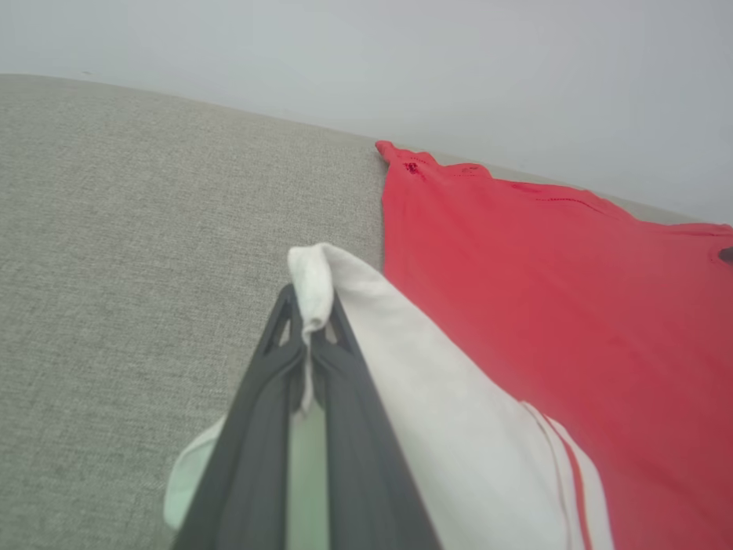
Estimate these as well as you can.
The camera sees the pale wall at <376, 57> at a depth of 49cm.
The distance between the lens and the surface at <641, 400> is 22cm.
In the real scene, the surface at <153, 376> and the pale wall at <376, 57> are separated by 48cm, point to point.
